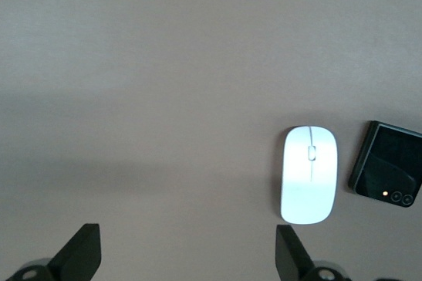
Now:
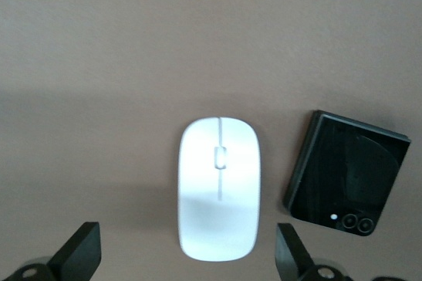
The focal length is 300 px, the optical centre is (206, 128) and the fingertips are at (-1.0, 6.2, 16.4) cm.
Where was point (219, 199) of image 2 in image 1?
[310, 180]
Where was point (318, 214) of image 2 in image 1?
[374, 192]
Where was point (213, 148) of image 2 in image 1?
[307, 147]
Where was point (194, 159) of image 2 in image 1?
[294, 154]
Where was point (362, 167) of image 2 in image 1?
[406, 159]
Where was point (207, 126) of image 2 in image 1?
[302, 132]
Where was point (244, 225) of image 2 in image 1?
[325, 198]
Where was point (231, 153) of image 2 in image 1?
[318, 150]
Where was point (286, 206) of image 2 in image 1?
[351, 186]
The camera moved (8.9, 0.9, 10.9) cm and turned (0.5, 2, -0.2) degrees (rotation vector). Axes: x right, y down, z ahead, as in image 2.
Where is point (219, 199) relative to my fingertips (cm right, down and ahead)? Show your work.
Match in image 1: (310, 180)
Lens distortion: small
With the camera's turn undone = (310, 180) rotated by (-0.5, -2, 0.2) degrees = (298, 182)
Disparity in x = 298 - 219 = 79 px
Pixels from centre = 298 - 206 = 92 px
Depth = (focal length × move right - pixels from centre × move ahead) / disparity = (300 × 8.9 - 92 × 10.9) / 79 = (2670 - 1002.8) / 79 = 1667.2 / 79 = 21.1 cm
Right of the camera = (x - centre x) × depth / focal length = (219 - 206) × 21.1 / 300 = 0.9 cm
Down from the camera = (y - centre y) × depth / focal length = (199 - 128) × 21.1 / 300 = 5.0 cm
From the fingertips = (right, down, depth) - fingertips = (0.9, 5.0, 21.1) - (-1.0, 6.2, 16.4) = (1.9, -1.2, 4.7) cm
Would the fingertips close on that exact spot? no
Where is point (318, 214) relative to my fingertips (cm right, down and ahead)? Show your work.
Match in image 1: (374, 192)
Lens distortion: small
With the camera's turn undone = (374, 192) rotated by (-0.5, -2, 0.2) degrees = (361, 194)
Disparity in x = 361 - 318 = 43 px
Pixels from centre = 361 - 206 = 155 px
Depth = (focal length × move right - pixels from centre × move ahead) / disparity = (300 × 8.9 - 155 × 10.9) / 43 = (2670 - 1689.5) / 43 = 980.5 / 43 = 22.8 cm
Right of the camera = (x - centre x) × depth / focal length = (318 - 206) × 22.8 / 300 = 8.5 cm
Down from the camera = (y - centre y) × depth / focal length = (214 - 128) × 22.8 / 300 = 6.5 cm
From the fingertips = (right, down, depth) - fingertips = (8.5, 6.5, 22.8) - (-1.0, 6.2, 16.4) = (9.5, 0.3, 6.4) cm
Would the fingertips close on that exact spot? no
